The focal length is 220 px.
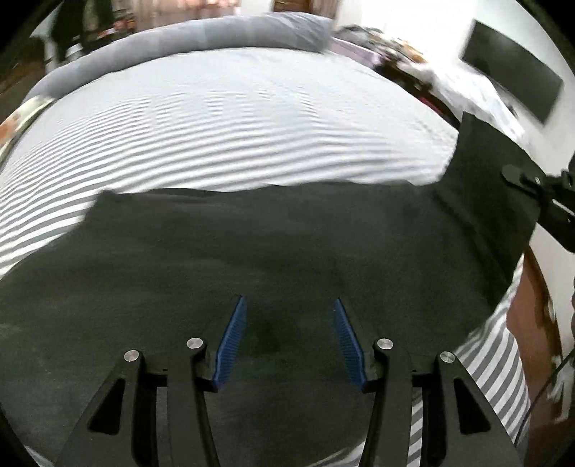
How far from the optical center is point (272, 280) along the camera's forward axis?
0.519 feet

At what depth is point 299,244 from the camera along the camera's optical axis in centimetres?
17.7

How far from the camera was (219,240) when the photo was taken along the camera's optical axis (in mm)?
166

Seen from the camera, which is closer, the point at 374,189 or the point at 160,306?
the point at 160,306

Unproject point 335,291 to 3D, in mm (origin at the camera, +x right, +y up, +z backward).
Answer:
(35, -37, -164)

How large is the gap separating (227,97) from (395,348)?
0.414m

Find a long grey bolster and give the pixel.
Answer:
(180, 40)

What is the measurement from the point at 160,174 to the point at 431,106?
190.9 centimetres

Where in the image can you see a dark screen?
(510, 86)

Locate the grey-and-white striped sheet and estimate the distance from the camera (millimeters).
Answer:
[252, 119], 286 millimeters

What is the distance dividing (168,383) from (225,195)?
172 mm

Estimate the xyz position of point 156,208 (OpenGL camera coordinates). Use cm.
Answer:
(-11.6, 3.0, -16.8)

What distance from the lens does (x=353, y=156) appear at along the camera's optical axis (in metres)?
0.279

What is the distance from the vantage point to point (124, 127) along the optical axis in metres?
0.245

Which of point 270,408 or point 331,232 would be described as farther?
point 331,232

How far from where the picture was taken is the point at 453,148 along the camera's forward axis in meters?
0.427

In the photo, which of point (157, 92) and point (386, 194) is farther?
point (157, 92)

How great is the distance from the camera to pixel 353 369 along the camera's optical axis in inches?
2.91

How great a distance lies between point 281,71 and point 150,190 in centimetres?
49.7

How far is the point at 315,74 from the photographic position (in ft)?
1.610
